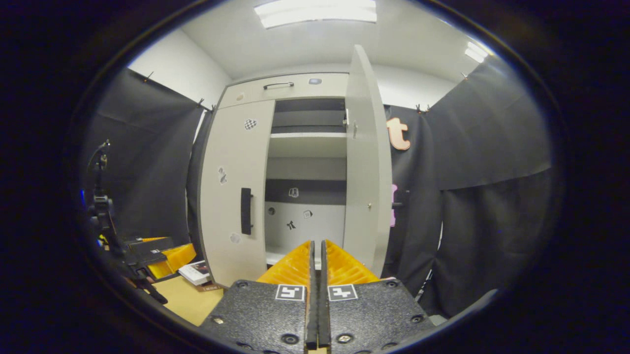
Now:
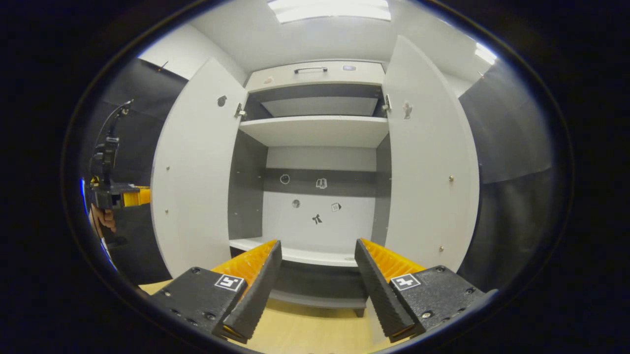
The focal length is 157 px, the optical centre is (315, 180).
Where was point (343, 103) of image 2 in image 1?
[311, 116]
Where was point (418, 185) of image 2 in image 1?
[357, 203]
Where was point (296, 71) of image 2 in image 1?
[265, 86]
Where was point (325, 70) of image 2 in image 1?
[291, 85]
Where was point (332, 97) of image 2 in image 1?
[299, 111]
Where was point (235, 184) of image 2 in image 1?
hidden
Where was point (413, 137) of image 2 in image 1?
[356, 157]
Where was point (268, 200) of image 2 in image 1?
hidden
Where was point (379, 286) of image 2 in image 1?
on the gripper
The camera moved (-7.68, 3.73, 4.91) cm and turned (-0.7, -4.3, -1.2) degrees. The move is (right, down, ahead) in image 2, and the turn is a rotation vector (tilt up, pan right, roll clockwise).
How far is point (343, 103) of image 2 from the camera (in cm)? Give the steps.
In image 1: (311, 116)
Lens distortion: too large to triangulate
Depth ~ 55.4 cm
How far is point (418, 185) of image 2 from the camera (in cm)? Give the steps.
In image 1: (357, 203)
Lens distortion: too large to triangulate
Depth ~ 22.6 cm
